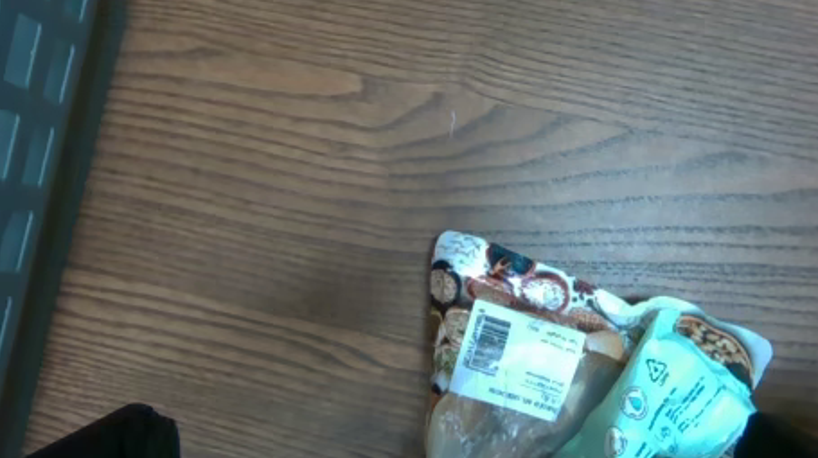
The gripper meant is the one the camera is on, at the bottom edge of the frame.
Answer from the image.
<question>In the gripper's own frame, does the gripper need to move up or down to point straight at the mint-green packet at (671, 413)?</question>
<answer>Down</answer>
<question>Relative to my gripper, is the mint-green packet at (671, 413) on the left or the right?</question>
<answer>Right</answer>
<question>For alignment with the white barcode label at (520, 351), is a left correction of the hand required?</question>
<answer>No</answer>
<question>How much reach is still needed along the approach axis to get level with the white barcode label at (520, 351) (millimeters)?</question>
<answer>123mm</answer>
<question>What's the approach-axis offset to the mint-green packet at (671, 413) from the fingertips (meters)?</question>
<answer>0.105m</answer>
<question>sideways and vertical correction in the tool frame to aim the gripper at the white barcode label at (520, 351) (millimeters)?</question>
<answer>Right by 30mm, then down by 77mm</answer>
